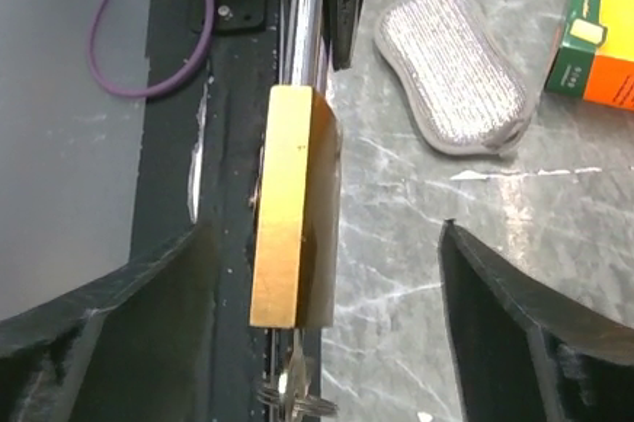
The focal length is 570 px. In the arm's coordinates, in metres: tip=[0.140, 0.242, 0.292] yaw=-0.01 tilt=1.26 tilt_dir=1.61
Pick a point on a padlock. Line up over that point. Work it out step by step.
Padlock: at (294, 208)
Where the gripper would land: (324, 239)
Offset right in the image ≈ 0.003 m
Offset up in the image ≈ -0.006 m (measured in the arm's xy plane; from this camera angle, the point appears above the landing spot)
Image right, in the arm's axes = (cos(yaw), sin(yaw)) = (cos(-0.01), sin(-0.01)) = (1.000, -0.010)
Image up, in the arm's axes = (-sin(yaw), cos(yaw)) = (0.010, 1.000)
Move = offset right × image right + offset up × image up = 0.003 × (1.000, -0.010) + (-0.006) × (0.010, 1.000) = (0.003, -0.006) m
Target = tip + move = (0.140, 0.242) + (0.003, -0.006) = (0.143, 0.236) m
Length of the move = √(0.003² + (-0.006)²) = 0.007 m
Already lined up (within 0.02 m)? 0.007 < 0.02, so yes
